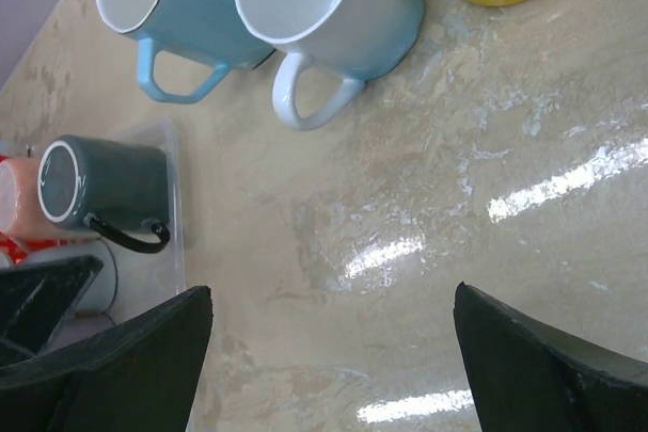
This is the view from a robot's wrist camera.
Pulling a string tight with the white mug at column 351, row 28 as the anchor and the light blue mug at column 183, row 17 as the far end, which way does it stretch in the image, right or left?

Left.

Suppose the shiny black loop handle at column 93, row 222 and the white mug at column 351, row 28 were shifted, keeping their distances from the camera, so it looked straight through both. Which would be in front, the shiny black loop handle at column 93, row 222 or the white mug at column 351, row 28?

The white mug.

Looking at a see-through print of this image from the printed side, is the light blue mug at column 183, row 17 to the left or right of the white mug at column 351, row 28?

Left.

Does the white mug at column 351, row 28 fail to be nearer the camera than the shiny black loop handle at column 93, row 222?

No.

